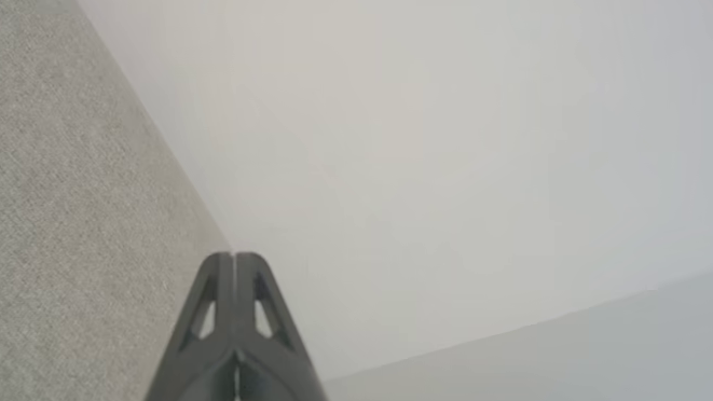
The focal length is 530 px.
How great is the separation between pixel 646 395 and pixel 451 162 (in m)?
0.620

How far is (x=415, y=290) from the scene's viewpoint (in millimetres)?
825

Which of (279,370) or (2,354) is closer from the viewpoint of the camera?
(279,370)

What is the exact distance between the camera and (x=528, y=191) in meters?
0.755

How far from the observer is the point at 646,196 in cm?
78.5

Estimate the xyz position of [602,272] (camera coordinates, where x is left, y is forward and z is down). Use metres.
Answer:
(-0.355, 0.853, 0.106)

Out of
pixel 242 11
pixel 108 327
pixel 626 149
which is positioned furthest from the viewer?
pixel 626 149

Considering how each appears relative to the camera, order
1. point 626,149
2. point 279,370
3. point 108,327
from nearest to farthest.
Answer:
point 279,370
point 108,327
point 626,149

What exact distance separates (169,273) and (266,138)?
13.88 inches

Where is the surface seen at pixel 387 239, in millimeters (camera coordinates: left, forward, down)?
(-43, 767, 55)

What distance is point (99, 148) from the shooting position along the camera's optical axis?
300 mm

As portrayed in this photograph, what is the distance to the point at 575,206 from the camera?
30.72 inches

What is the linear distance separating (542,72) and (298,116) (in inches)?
11.12

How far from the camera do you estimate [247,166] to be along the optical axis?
0.673m

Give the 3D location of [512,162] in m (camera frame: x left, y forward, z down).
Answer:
(-0.195, 0.725, -0.049)

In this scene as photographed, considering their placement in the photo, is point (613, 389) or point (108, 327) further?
point (613, 389)

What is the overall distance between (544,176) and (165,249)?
1.808ft

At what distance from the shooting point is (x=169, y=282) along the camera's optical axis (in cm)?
32.1

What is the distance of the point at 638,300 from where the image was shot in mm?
895

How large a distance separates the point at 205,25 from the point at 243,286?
545 mm

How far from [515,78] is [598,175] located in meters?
0.192

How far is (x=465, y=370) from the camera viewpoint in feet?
3.074
